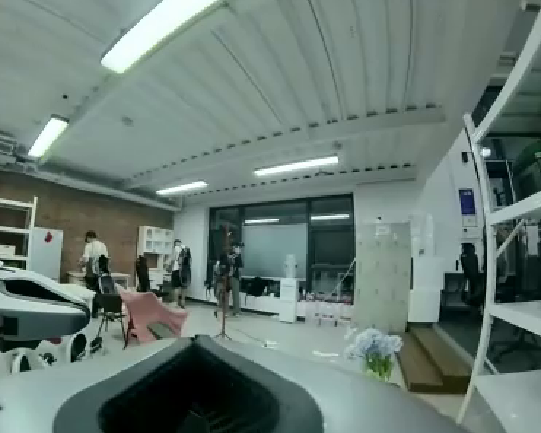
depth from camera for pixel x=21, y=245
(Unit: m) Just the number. 2.05
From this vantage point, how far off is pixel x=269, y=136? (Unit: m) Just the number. 3.16
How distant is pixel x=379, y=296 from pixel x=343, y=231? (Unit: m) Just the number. 1.48
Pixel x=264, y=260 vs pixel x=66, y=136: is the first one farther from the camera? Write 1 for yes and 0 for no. 1
